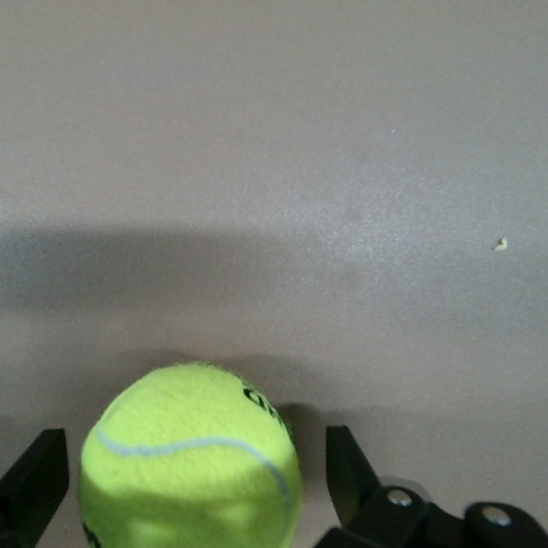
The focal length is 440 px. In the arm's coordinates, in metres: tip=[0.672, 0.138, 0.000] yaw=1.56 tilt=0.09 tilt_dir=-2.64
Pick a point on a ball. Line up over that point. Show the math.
Ball: at (191, 457)
Going straight down, the gripper lands at: (197, 436)
Error right in the picture ≈ 0.004 m
Error up in the picture ≈ 0.014 m (measured in the arm's xy plane; from this camera angle, the point appears below the landing spot)
Picture right, in the arm's axes = (cos(yaw), sin(yaw)) = (cos(1.56), sin(1.56)) = (0.011, 1.000)
Picture up, in the arm's axes = (-sin(yaw), cos(yaw)) = (-1.000, 0.011)
Move = error right × picture right + error up × picture up = 0.004 × (0.011, 1.000) + 0.014 × (-1.000, 0.011) = (-0.014, 0.004) m
New position = tip + move = (0.672, 0.138) + (-0.014, 0.004) = (0.658, 0.142) m
Length of the move = √((-0.014)² + 0.004²) = 0.015 m
Lined up to begin with (within 0.02 m)? 0.015 < 0.02, so yes
